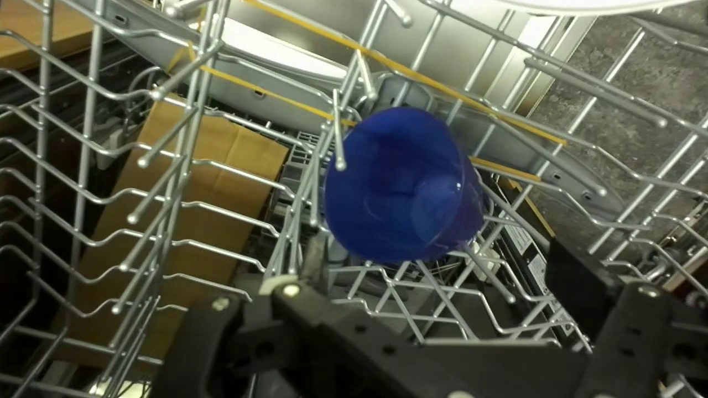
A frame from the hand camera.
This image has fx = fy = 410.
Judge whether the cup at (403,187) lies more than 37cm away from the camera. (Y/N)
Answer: N
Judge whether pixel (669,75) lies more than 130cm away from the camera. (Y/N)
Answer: N
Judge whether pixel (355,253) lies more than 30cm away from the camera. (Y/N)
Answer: N
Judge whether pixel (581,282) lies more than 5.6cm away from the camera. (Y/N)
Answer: Y
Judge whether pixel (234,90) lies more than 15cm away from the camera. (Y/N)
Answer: Y
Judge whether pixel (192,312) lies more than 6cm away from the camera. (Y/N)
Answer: Y
